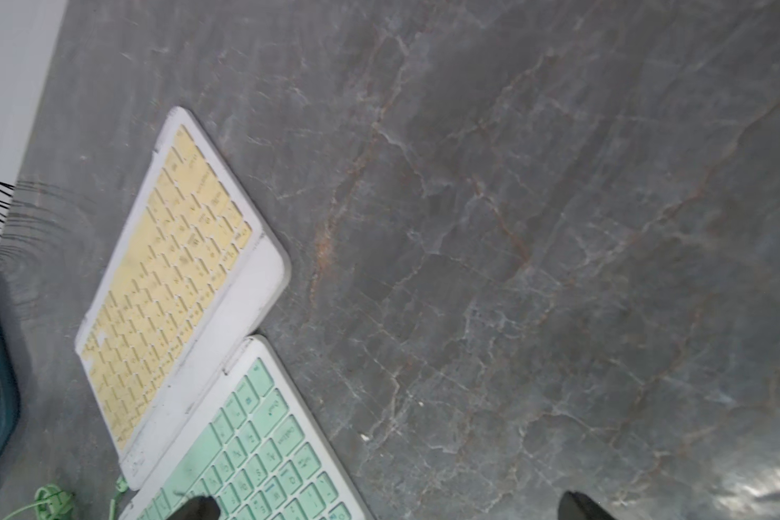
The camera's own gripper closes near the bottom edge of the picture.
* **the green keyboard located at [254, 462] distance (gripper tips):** 15 cm.
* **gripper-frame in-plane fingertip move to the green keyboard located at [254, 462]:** Left by 8 cm / down by 8 cm.
